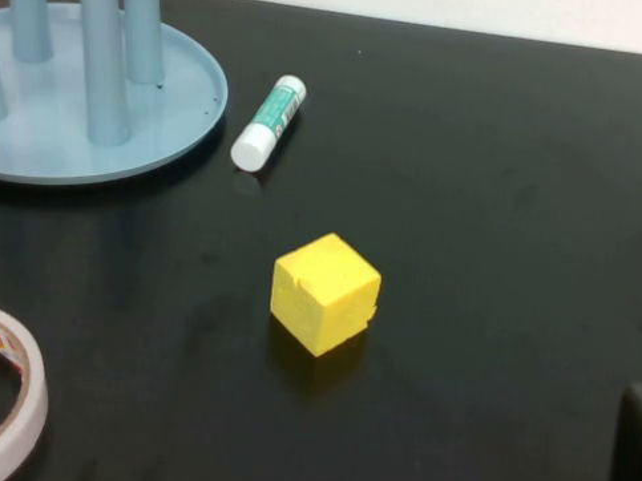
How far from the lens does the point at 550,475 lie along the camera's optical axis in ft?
1.138

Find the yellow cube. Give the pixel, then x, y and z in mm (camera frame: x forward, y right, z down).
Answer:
(323, 292), at (360, 1, 24)

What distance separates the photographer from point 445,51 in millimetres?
622

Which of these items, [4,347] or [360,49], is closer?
[4,347]

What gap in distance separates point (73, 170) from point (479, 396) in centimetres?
24.8

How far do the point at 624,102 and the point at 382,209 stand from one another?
9.84 inches

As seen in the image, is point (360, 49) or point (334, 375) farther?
point (360, 49)

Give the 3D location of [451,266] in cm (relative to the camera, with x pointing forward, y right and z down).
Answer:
(43.6, 7.1, 1.4)

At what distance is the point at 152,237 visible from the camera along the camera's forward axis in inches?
16.56

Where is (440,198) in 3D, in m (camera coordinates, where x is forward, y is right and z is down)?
(0.479, 0.072, -0.025)

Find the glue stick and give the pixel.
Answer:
(267, 122)

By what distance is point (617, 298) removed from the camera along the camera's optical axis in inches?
17.13

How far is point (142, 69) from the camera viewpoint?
0.521 meters

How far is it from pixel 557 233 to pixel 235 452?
24.0 cm

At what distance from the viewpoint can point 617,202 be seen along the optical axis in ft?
1.644

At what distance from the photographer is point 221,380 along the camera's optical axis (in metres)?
0.359

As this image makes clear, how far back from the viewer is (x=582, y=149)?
21.34 inches

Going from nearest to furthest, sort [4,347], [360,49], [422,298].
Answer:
[4,347], [422,298], [360,49]

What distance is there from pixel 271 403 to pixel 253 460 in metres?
0.029
